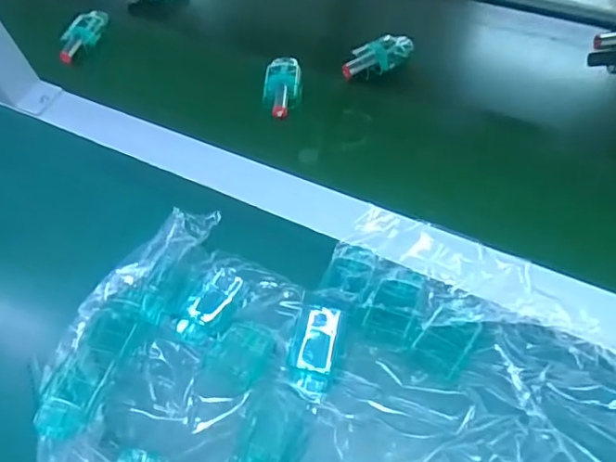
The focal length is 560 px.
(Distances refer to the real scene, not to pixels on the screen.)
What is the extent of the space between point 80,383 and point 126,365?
0.03 meters

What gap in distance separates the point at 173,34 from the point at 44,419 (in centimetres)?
48.4

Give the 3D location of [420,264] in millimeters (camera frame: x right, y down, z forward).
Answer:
(84, 25, 416)

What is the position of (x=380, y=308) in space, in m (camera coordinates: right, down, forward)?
(0.051, 0.054, 0.389)

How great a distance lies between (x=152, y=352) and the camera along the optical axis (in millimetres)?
395

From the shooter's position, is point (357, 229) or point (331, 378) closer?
point (331, 378)

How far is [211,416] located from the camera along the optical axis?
0.36m

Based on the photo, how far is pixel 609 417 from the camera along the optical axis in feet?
1.07

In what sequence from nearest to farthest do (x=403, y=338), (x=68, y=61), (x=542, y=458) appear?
(x=542, y=458), (x=403, y=338), (x=68, y=61)

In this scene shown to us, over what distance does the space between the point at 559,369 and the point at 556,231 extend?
710mm

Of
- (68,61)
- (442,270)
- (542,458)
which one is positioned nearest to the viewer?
(542,458)

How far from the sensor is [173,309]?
421 millimetres

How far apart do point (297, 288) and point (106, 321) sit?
0.478 ft

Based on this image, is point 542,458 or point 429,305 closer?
point 542,458

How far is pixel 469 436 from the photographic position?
13.62 inches

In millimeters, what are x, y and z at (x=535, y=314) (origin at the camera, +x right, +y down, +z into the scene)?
(157, 57, 383)

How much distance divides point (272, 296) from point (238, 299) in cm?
2.7

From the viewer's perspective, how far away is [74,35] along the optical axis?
61.9 cm

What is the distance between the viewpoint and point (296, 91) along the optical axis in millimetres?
538

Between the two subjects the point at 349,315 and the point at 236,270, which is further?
the point at 236,270

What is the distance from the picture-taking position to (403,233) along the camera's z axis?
1.405 ft

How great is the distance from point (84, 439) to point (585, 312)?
345 mm

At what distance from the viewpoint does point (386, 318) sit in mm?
388
